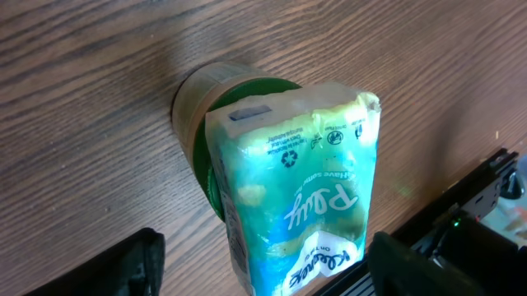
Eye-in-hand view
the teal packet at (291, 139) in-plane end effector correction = right: 0.8 cm and up: 4.4 cm
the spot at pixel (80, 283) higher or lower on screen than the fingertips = lower
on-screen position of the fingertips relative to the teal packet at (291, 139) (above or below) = below
